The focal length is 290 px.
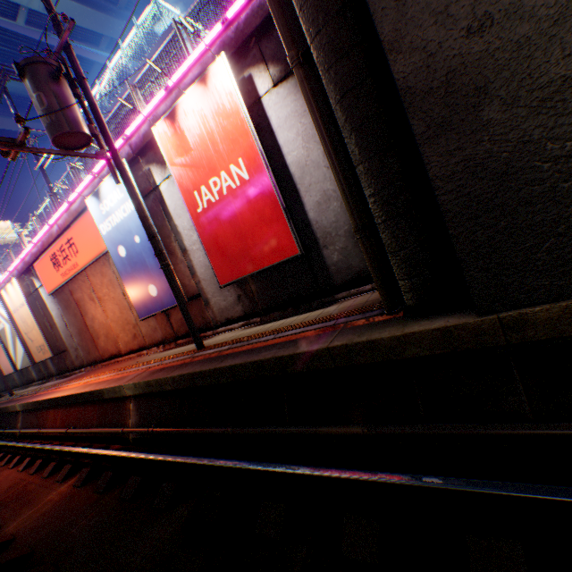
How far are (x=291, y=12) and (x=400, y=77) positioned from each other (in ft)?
8.90

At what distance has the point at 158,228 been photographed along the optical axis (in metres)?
9.17

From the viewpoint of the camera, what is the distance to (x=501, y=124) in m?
2.56

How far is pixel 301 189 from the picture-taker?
652cm

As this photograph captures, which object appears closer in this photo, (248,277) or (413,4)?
(413,4)

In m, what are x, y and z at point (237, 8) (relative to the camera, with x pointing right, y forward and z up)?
(-1.06, 6.22, 6.04)

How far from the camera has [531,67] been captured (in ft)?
7.79

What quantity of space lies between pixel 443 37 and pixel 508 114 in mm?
914

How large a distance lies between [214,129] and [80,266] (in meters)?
9.28

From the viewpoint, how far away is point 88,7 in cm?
2592

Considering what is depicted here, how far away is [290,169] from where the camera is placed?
256 inches

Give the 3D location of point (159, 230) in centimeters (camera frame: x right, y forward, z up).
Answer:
(-406, 917, 179)

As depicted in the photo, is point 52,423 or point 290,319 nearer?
point 290,319

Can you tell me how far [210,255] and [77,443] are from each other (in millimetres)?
6580

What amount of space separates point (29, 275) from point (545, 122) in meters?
20.1

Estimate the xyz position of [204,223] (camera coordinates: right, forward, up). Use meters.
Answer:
(-2.09, 7.30, 1.58)

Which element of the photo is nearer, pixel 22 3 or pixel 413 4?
pixel 413 4

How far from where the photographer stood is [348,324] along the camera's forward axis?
4.61 meters

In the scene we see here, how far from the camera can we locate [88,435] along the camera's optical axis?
333 inches

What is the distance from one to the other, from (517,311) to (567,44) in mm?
2235

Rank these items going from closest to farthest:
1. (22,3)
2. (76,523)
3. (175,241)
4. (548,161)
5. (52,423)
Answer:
(548,161) → (76,523) → (175,241) → (52,423) → (22,3)

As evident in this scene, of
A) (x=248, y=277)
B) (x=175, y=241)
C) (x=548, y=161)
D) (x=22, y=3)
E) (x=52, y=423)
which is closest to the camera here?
(x=548, y=161)

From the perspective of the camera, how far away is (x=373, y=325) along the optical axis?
409 cm
